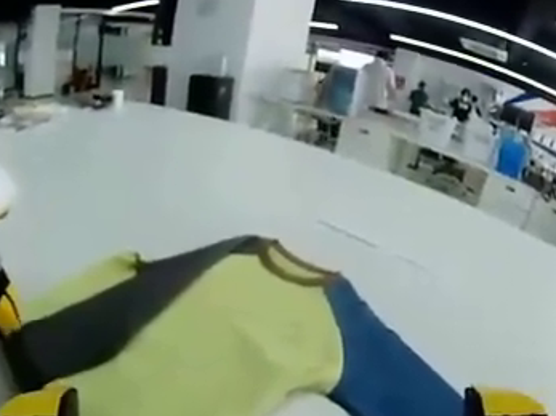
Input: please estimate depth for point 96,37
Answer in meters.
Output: 5.782m or so.
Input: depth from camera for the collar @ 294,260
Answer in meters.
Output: Depth: 0.537m.
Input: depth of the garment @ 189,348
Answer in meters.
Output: 0.334m, roughly.
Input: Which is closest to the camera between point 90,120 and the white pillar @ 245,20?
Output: It's point 90,120.
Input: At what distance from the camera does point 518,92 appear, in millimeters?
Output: Roughly 5056mm from the viewpoint.
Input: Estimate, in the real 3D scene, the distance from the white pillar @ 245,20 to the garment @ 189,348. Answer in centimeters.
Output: Close to 300.8cm.
